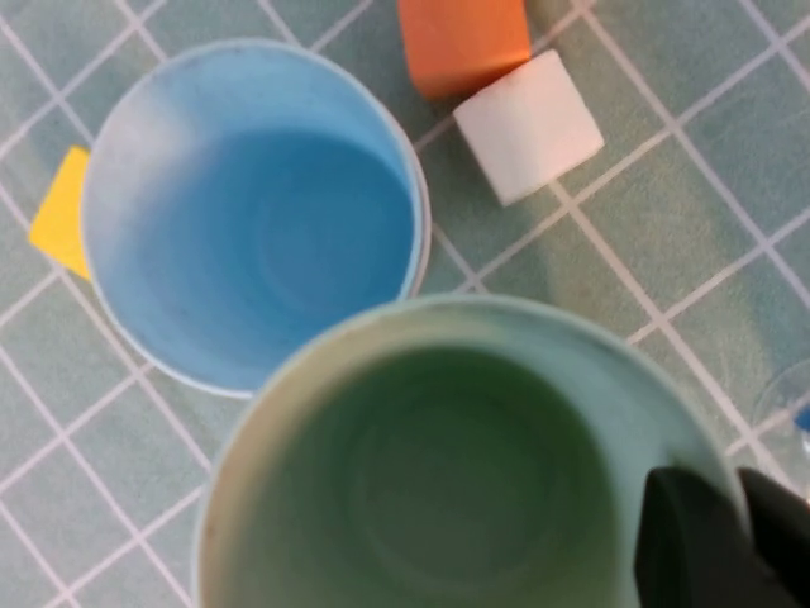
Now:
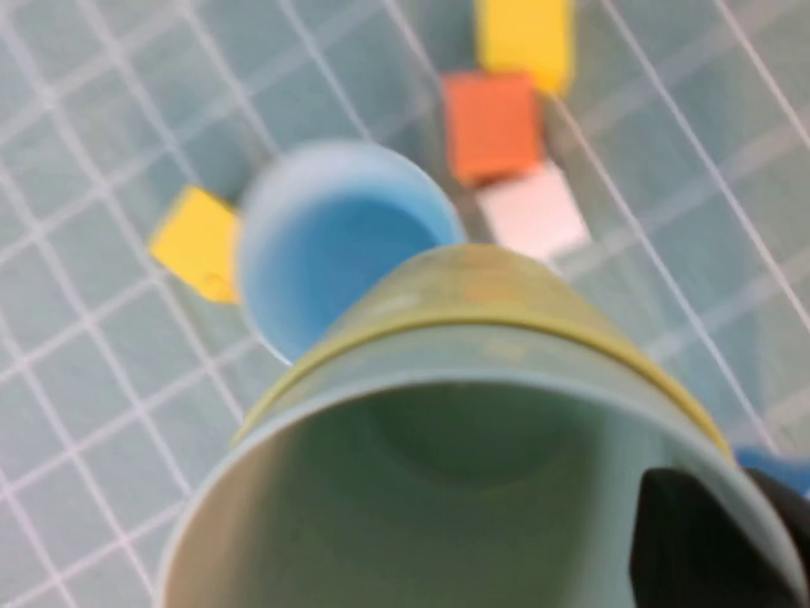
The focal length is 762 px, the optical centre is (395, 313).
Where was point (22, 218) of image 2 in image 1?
out of view
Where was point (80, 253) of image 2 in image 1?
out of view
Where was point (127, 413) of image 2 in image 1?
[49, 443]
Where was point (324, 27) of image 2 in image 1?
out of view
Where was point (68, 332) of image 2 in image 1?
out of view
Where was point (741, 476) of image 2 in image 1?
on the gripper
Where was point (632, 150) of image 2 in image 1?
[651, 19]
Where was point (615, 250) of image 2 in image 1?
[643, 158]
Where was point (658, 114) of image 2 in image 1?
out of view
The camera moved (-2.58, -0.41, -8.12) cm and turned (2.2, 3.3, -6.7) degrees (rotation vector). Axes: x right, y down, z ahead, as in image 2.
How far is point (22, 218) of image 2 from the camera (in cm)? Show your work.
In image 1: out of view, so can't triangulate
Depth by eye ≈ 36.4 cm
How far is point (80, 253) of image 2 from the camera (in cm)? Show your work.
In image 1: out of view, so can't triangulate
Depth by eye ≈ 36.1 cm
